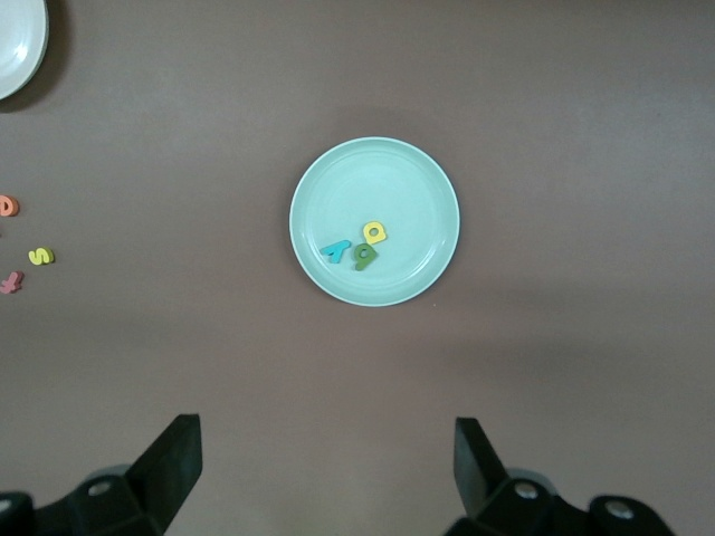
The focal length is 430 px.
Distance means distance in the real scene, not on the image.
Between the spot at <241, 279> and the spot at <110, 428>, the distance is 28.6 centimetres.
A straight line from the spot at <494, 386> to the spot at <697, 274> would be 28.9 centimetres long.
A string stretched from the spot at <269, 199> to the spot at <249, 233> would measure 5.0 centimetres.
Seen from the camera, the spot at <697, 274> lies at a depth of 53.5 centimetres.
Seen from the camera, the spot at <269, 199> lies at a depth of 52.6 centimetres.
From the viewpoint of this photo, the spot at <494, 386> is 56.7 centimetres away.
